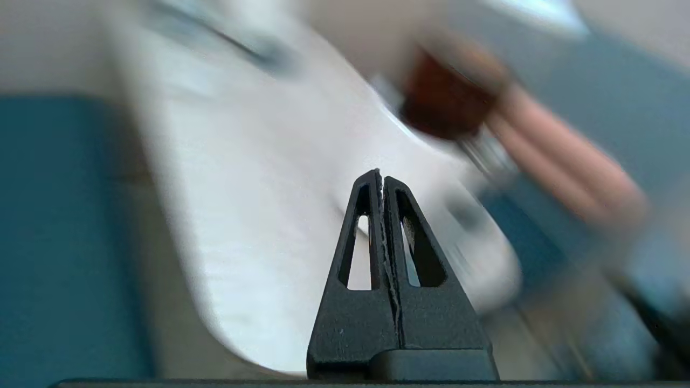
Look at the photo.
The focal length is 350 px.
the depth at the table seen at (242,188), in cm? 67.2 centimetres.
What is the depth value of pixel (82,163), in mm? 942 millimetres.
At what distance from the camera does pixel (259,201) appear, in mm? 660 millimetres.
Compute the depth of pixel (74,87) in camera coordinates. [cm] 113.3 centimetres.
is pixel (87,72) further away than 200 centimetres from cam No.
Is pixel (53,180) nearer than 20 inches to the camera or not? No.
